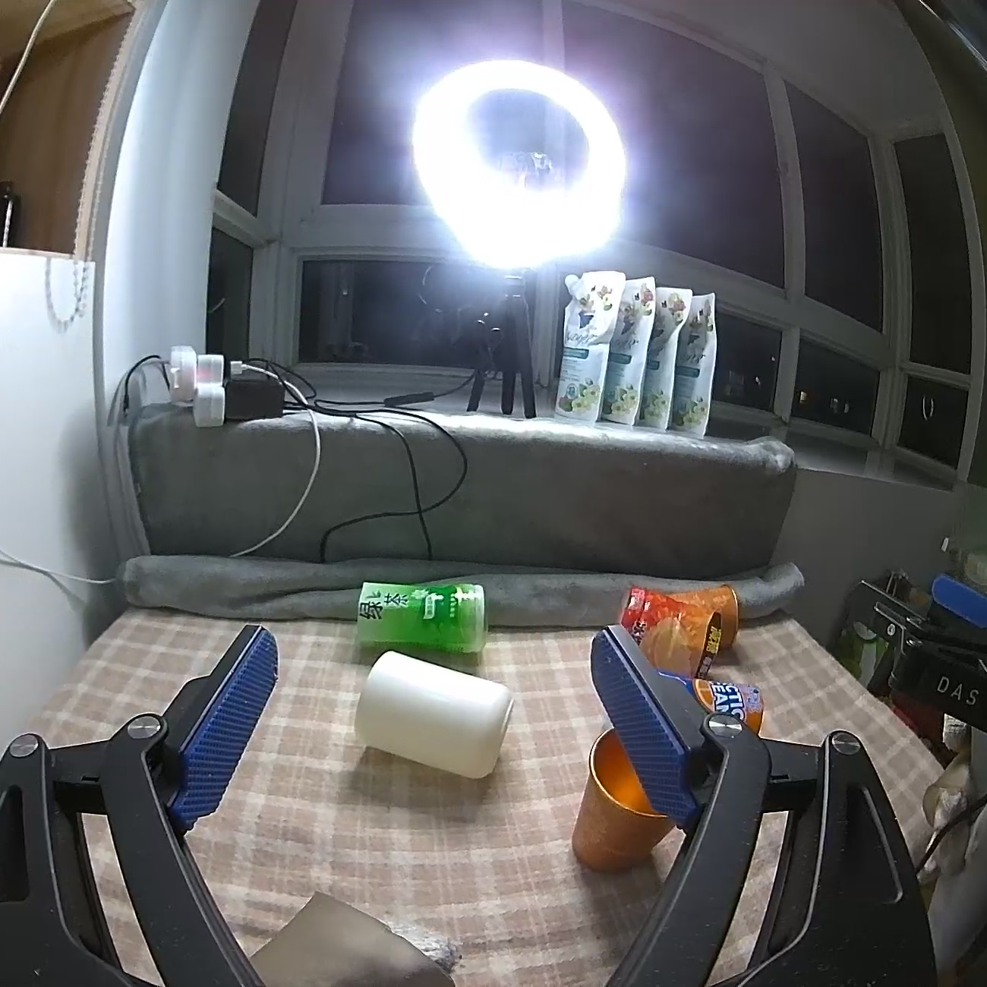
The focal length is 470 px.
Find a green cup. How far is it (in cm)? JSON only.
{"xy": [441, 618], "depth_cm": 40.1}
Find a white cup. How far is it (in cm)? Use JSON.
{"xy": [441, 717], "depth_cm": 27.3}
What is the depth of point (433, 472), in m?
0.467
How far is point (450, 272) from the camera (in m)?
1.107
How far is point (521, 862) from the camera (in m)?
0.220
